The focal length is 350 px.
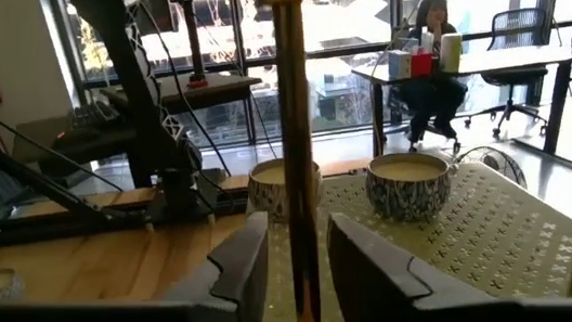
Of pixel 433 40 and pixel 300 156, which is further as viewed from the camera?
pixel 433 40

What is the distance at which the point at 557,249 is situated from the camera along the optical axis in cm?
21.4

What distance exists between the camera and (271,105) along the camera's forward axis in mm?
3609

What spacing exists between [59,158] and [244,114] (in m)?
2.82

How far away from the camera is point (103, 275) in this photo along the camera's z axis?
487 millimetres

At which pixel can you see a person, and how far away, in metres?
[434,18], 2.269 metres

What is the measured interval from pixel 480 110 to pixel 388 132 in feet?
3.25

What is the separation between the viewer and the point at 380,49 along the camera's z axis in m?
3.51

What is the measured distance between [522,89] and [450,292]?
400.7cm

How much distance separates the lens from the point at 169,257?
0.52 m

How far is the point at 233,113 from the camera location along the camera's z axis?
11.982 ft

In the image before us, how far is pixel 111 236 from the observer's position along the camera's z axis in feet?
1.93

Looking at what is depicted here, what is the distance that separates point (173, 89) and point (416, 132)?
238.4 centimetres

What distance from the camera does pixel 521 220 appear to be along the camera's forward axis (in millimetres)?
248

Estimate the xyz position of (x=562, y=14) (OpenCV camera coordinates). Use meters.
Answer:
(2.760, -1.462, 3.622)

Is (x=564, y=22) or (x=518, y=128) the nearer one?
(x=518, y=128)

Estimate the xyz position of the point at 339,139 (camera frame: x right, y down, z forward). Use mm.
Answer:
(536, -218, 3585)
